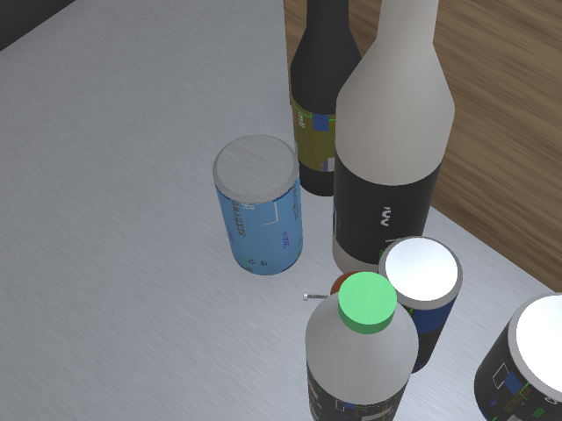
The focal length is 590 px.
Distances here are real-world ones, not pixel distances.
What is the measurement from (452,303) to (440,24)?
0.191 meters

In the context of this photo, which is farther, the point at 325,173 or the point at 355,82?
the point at 325,173

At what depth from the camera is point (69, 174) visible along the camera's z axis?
60.5 centimetres

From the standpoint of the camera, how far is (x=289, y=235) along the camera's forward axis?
0.482 metres

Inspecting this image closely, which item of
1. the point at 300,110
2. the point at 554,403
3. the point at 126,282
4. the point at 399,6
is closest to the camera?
the point at 399,6

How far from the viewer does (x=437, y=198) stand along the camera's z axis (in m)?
0.542

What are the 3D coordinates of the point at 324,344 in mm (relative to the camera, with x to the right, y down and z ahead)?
(25, 76, 333)

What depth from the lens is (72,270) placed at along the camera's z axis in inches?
21.30

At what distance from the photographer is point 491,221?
0.505 metres

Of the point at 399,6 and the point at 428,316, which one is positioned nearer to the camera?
the point at 399,6

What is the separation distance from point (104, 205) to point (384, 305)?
1.194 feet

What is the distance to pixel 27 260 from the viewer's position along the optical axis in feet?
1.805

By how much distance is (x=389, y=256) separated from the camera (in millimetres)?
378

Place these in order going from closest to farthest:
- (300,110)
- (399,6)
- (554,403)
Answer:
1. (399,6)
2. (554,403)
3. (300,110)

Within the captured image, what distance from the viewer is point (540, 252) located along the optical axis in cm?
48.2

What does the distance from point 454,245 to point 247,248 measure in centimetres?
19.1

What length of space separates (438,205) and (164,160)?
0.914ft

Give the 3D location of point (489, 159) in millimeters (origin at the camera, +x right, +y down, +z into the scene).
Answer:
(162, -40, 457)

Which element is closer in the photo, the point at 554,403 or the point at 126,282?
the point at 554,403

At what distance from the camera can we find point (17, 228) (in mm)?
571

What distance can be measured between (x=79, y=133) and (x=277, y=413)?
1.211ft

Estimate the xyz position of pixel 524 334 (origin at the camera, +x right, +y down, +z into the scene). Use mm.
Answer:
(153, 78, 369)

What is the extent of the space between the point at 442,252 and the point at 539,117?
11.5 cm
